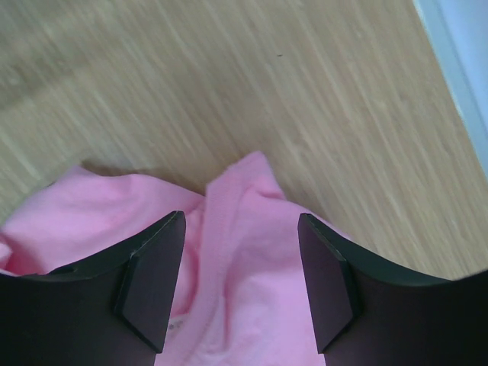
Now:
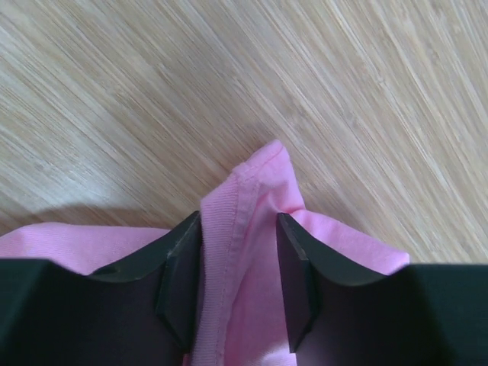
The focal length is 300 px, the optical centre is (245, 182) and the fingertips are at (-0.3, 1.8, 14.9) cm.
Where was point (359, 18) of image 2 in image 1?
[350, 96]
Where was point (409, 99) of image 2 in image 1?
[378, 151]
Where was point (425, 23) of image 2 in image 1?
[394, 105]
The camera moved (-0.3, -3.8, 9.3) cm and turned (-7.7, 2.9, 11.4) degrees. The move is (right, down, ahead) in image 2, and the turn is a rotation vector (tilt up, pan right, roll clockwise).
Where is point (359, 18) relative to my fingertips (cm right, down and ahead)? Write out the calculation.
Match in image 1: (350, 96)
Lens distortion: small
Without the rotation = (350, 96) rotated by (7.7, -2.9, -11.4) degrees = (315, 34)
Shift in x = 315 - 359 = -44 px
Pixels from centre = 315 - 245 = 70 px
Depth = (focal length × move right - pixels from centre × move ahead) / shift = (300 × (-0.3) - 70 × 9.3) / (-44) = (-90 - 651) / (-44) = -741 / (-44) = 16.8 cm
Right of the camera ≈ 6.5 cm
Down from the camera ≈ -9.3 cm
From the fingertips = (right, down, depth) - fingertips = (6.5, -9.3, 16.8) - (-0.3, 1.8, 14.9) = (6.8, -11.1, 1.9) cm
Between the fingers? no
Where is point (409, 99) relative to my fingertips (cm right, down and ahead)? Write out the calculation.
Match in image 1: (378, 151)
Lens distortion: small
Without the rotation = (378, 151) rotated by (7.7, -2.9, -11.4) degrees = (351, 86)
Shift in x = 351 - 409 = -58 px
Pixels from centre = 351 - 245 = 106 px
Depth = (focal length × move right - pixels from centre × move ahead) / shift = (300 × (-0.3) - 106 × 9.3) / (-58) = (-90 - 985.8) / (-58) = -1075.8 / (-58) = 18.5 cm
Right of the camera = (x - centre x) × depth / focal length = (409 - 245) × 18.5 / 300 = 10.1 cm
Down from the camera = (y - centre y) × depth / focal length = (99 - 182) × 18.5 / 300 = -5.1 cm
From the fingertips = (right, down, depth) - fingertips = (10.1, -5.1, 18.5) - (-0.3, 1.8, 14.9) = (10.4, -6.9, 3.6) cm
Between the fingers? no
